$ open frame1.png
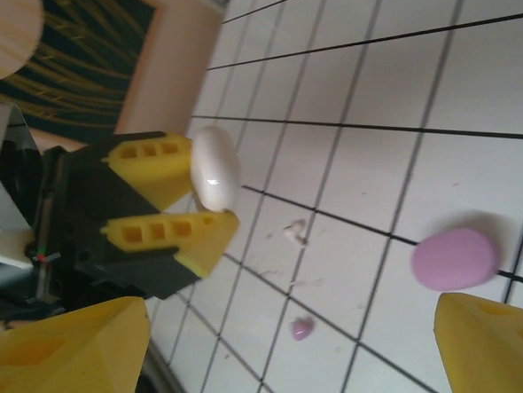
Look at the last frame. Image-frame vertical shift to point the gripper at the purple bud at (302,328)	down
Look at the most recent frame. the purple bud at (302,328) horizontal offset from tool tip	right: 1.7 centimetres
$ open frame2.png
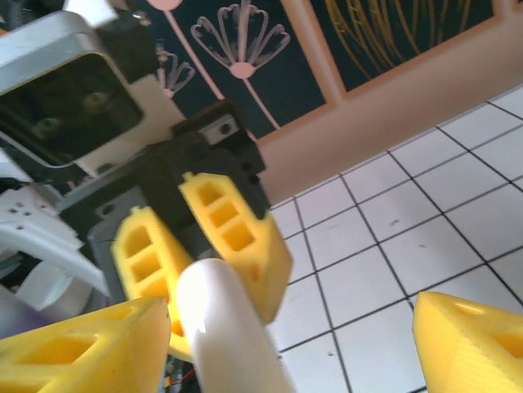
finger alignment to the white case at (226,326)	left: 1.8 centimetres and down: 0.8 centimetres
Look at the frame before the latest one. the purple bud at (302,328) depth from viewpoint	35.8 centimetres
